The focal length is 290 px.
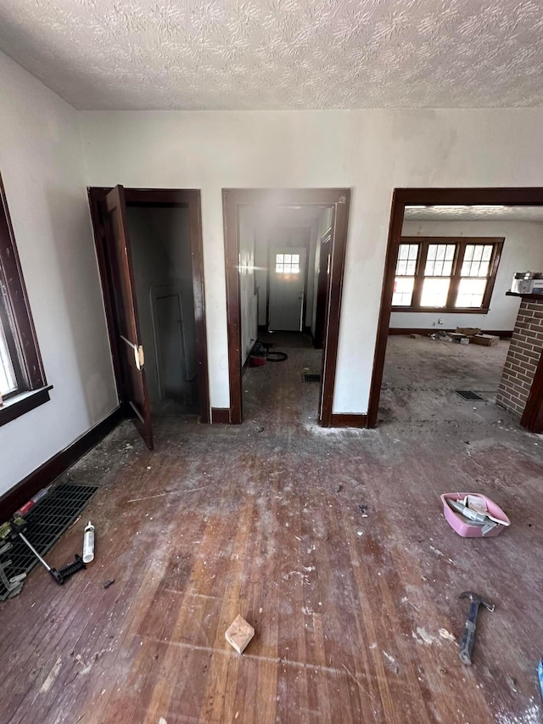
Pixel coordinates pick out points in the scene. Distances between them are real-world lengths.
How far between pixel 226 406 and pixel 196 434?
0.38 meters

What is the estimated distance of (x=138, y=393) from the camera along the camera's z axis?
249cm

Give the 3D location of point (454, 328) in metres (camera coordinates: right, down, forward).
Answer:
(4.43, -0.82, 7.14)

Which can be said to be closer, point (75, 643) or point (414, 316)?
point (75, 643)

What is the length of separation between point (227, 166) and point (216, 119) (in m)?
0.32

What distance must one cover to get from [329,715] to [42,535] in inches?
64.4

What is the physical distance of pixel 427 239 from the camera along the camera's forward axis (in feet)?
22.2

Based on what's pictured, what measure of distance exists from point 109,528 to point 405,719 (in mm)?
1589

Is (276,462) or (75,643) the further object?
(276,462)

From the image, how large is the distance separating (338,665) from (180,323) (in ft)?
10.4

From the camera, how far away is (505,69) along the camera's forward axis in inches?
66.1

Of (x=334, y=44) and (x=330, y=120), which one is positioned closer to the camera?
(x=334, y=44)

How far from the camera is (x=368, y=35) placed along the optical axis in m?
1.44

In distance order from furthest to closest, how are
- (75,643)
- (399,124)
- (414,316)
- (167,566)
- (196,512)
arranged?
(414,316) → (399,124) → (196,512) → (167,566) → (75,643)

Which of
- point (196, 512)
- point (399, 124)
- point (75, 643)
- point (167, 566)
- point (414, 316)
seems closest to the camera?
point (75, 643)

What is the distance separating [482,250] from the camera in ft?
22.3

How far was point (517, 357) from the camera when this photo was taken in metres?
3.16

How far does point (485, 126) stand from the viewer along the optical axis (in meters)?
2.14

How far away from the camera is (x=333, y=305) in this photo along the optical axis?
8.34ft

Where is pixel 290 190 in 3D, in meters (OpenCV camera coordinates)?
(0.15, -1.35, 2.33)

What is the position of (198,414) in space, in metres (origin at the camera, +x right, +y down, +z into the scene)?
(-0.77, 0.55, 3.10)

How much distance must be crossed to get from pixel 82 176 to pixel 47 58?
71 centimetres

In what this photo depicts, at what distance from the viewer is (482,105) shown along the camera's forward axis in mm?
2068
